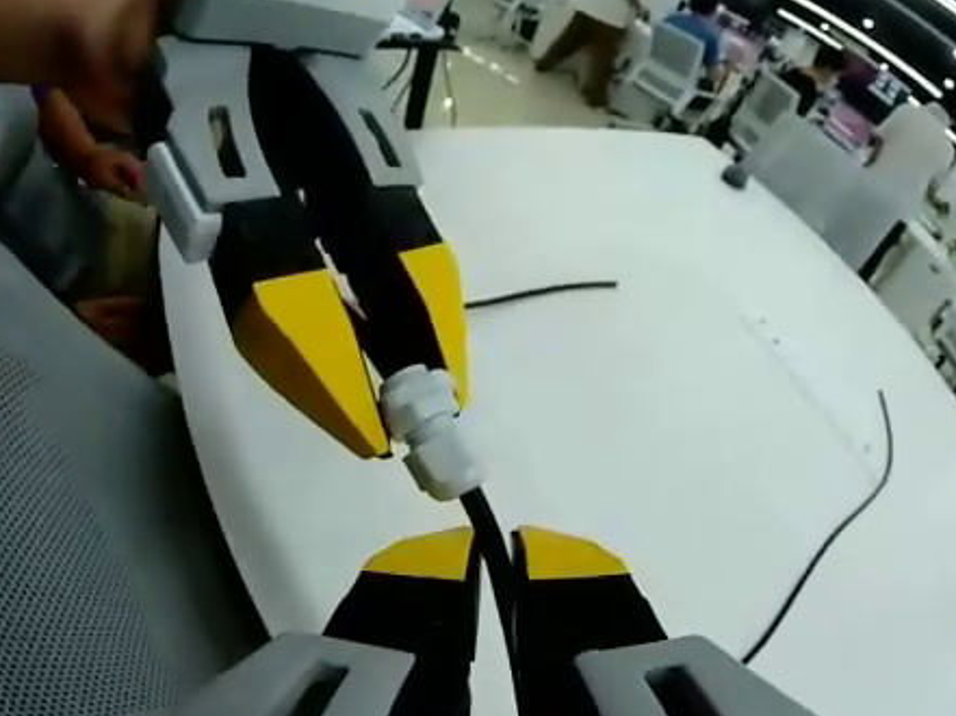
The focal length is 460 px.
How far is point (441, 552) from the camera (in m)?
0.09
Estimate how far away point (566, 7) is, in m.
3.20
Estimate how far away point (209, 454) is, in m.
0.25
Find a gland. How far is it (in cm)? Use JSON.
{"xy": [425, 428], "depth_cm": 10.4}
